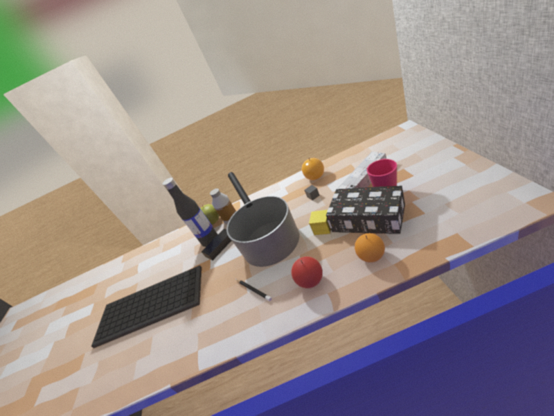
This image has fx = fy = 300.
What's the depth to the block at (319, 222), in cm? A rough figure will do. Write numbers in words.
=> Seventy-four centimetres
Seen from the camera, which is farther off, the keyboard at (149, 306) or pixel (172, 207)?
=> Pixel (172, 207)
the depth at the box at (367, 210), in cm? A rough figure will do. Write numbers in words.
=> Sixty-nine centimetres
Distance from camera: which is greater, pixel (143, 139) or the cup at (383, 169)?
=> Pixel (143, 139)
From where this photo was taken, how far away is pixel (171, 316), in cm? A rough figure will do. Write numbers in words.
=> Seventy-five centimetres
